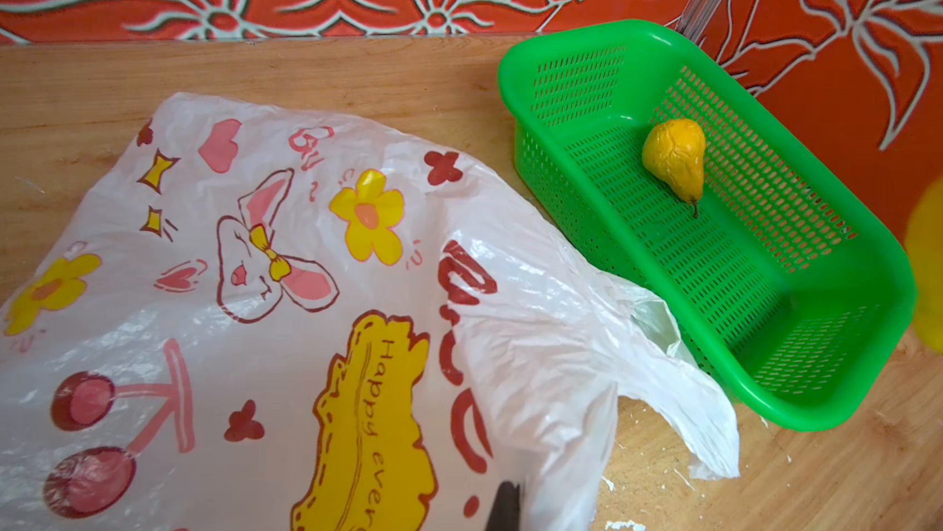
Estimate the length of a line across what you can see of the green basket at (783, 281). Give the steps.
Real size ~ 38.4 cm
Edges: (526, 41), (877, 374)
Size in pixels = sqrt((877 - 526)**2 + (374 - 41)**2) = 484 px
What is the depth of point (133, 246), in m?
0.23
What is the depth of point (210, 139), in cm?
23.8
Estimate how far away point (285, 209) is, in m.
0.23
